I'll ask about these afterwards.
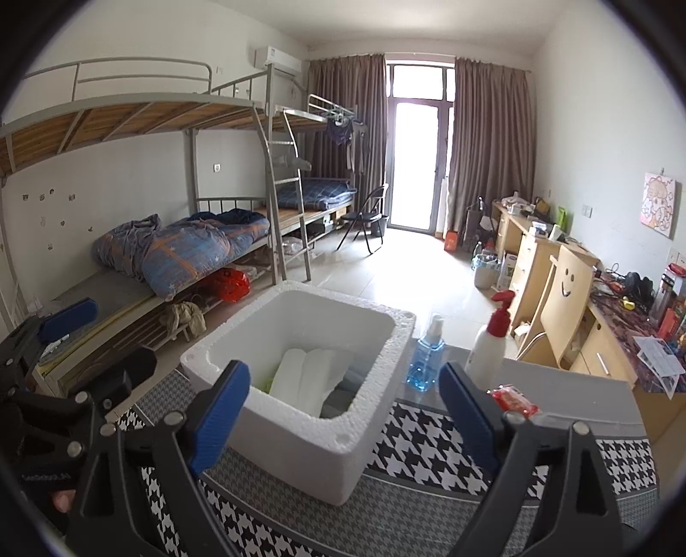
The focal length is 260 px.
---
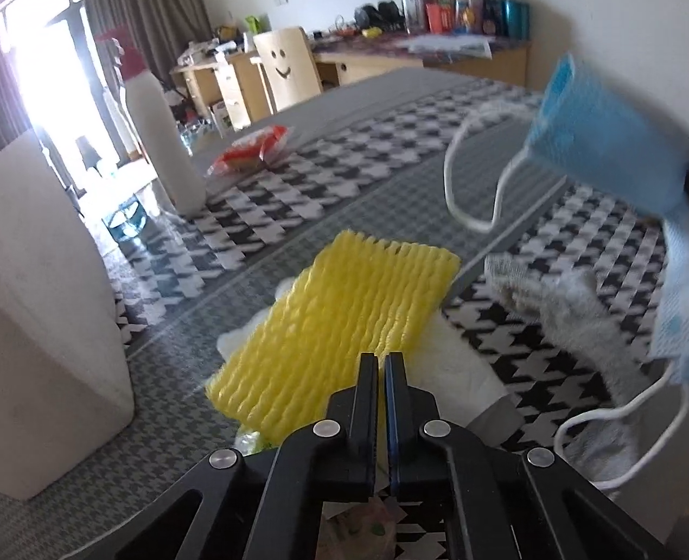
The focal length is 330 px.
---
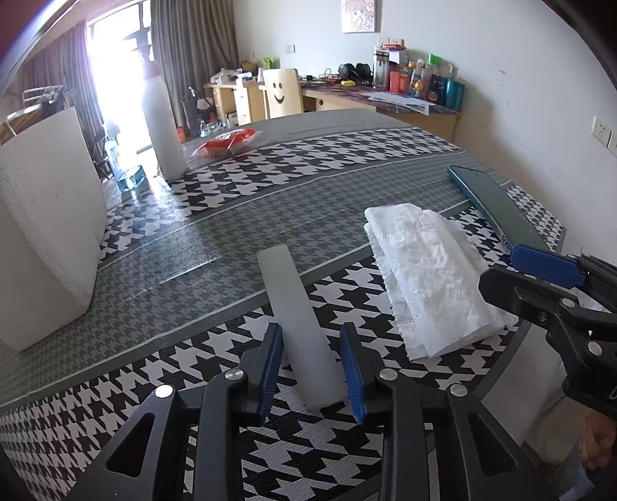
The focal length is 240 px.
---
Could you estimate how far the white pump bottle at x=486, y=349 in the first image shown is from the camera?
Approx. 27cm.
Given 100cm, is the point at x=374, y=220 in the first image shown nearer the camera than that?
No.
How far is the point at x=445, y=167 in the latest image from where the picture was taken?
Approx. 28cm.
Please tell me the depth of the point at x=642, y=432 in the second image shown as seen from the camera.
Approx. 10cm.
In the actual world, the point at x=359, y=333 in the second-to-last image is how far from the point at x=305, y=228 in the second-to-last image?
Approx. 13cm.
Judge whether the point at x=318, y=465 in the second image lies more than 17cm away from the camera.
No.
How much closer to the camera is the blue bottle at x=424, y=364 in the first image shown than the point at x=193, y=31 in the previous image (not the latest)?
212cm.
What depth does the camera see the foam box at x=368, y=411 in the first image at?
Approx. 17cm.
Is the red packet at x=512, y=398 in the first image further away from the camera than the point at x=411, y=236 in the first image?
No.
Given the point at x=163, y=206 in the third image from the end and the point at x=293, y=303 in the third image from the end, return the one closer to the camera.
The point at x=293, y=303 in the third image from the end.
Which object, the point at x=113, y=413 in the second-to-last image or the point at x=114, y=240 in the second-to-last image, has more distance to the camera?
The point at x=114, y=240 in the second-to-last image.
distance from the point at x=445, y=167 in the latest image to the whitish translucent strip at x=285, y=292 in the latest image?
Approx. 30cm.
